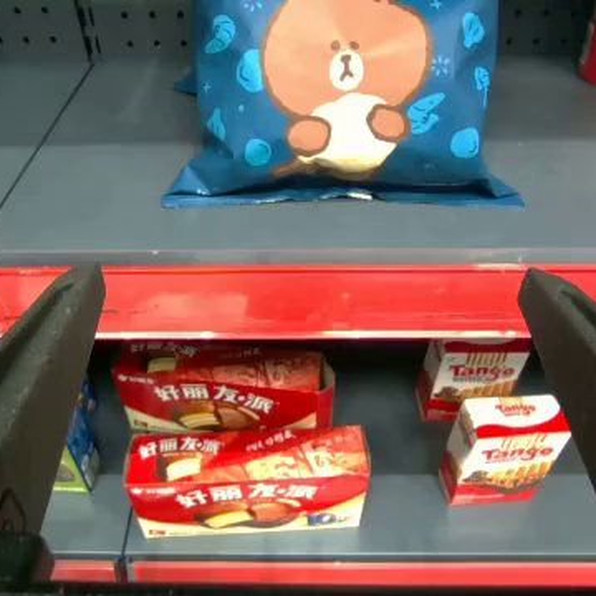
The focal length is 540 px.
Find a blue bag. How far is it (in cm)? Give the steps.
Pixel: (340, 81)
Edge pixels: (197, 103), (485, 103)
Apparent size = 485 - 197 = 288 px
Actual size ≈ 17.5 cm
Depth = focal length · actual size / apparent size = 540 · 17.5 / 288 = 32.8 cm
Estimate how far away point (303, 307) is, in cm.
30.6
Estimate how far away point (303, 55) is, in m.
0.30
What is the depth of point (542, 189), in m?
0.34
